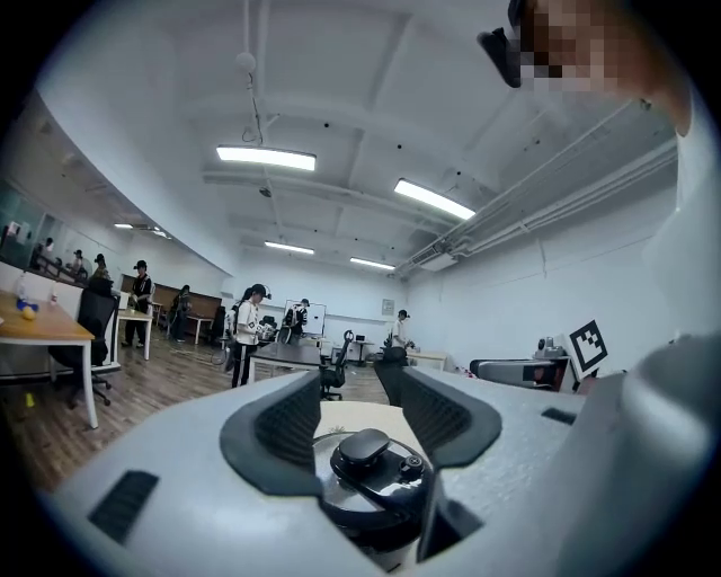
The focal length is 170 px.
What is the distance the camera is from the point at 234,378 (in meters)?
1.645

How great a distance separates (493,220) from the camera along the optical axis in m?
2.840

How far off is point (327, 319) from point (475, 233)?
15.444 feet

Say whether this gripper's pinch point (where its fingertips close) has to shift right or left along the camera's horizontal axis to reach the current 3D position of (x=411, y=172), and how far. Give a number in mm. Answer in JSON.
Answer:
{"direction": "right", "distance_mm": 835}

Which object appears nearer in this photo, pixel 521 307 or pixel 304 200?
pixel 521 307

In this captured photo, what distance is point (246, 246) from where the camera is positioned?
15.702 ft

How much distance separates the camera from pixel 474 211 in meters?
2.071

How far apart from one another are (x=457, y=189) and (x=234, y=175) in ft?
13.798

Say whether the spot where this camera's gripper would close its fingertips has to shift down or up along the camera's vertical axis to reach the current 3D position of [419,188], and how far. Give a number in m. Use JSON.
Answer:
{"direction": "up", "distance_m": 1.272}

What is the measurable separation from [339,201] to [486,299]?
3.537m

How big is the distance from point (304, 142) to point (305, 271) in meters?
3.813

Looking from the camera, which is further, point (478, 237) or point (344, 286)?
point (344, 286)

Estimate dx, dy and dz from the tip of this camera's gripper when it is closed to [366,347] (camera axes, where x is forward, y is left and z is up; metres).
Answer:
(5.318, -0.135, -1.961)

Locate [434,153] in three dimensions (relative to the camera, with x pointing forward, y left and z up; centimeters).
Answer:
(203.4, -106.5, 197.4)

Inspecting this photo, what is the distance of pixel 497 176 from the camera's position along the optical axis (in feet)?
6.923

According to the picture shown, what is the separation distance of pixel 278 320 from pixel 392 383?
4.437 m

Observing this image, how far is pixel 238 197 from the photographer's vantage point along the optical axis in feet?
10.285

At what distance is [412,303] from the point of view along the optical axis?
18.466 feet

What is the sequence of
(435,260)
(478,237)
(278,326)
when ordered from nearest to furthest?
1. (478,237)
2. (435,260)
3. (278,326)

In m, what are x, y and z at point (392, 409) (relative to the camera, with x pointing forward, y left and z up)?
(0.881, -0.181, -0.736)

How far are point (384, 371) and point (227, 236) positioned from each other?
5111 mm

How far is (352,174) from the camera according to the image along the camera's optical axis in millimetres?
2596

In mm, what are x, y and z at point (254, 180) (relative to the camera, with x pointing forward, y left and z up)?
(2676, 2112, 2070)

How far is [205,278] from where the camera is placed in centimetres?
443.6

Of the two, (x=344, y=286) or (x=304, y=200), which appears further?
(x=344, y=286)

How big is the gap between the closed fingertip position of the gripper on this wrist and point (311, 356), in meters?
2.274

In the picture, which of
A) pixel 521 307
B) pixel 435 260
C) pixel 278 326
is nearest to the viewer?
pixel 521 307
